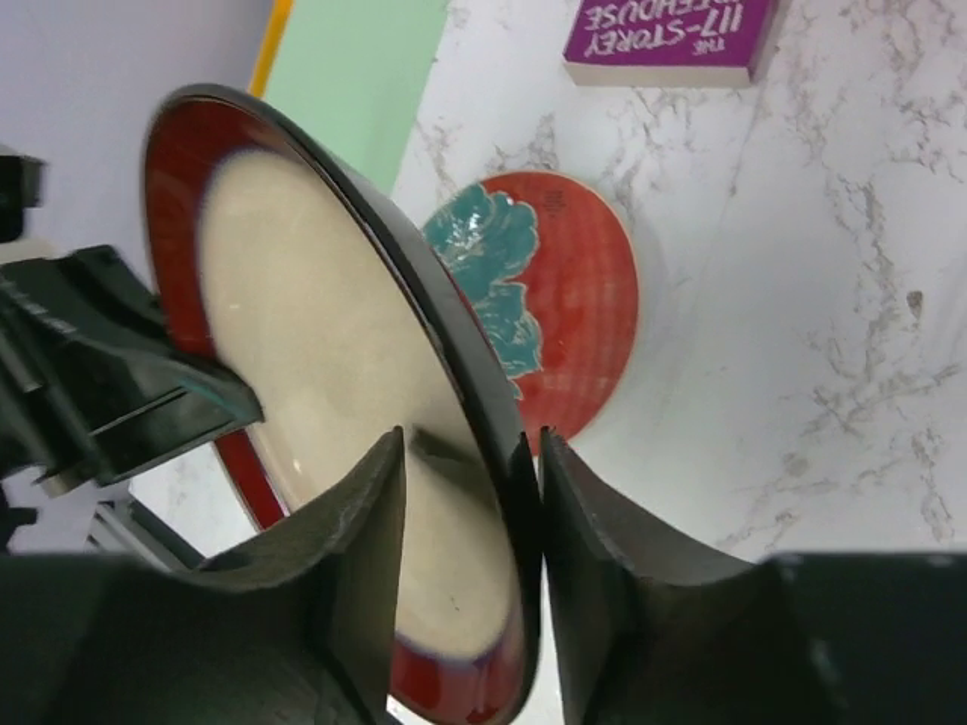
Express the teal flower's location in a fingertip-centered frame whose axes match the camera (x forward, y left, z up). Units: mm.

307, -2, 120

